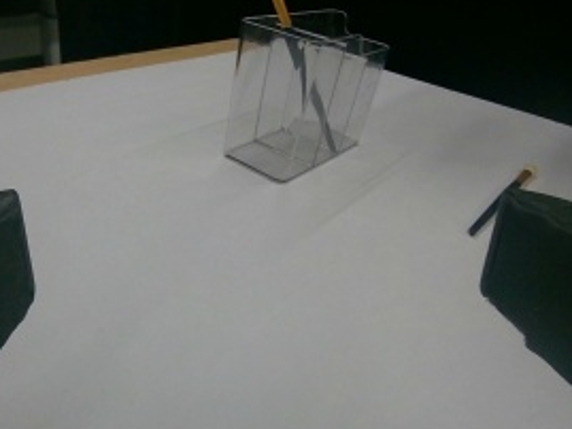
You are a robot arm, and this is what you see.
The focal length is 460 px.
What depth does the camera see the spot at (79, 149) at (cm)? 32.7 cm
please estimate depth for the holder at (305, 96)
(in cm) 31.6 cm
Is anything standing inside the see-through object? Yes, a thin stick-like item with a yellow-orange end is leaning inside it.
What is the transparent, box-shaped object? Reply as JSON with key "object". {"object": "clear divided holder"}
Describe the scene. A clear container with dividers stands on a white surface, with a slim item leaning in it. Another thin, dark stick with a lighter tip lies to the right. Two dark gripper jaws show at the left and right edges, and the background is dark.
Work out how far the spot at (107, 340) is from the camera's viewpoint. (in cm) 19.3 cm
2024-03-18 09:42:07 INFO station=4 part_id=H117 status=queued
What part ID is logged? The logged part ID is H117.
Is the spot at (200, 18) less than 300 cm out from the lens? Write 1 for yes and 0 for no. 1
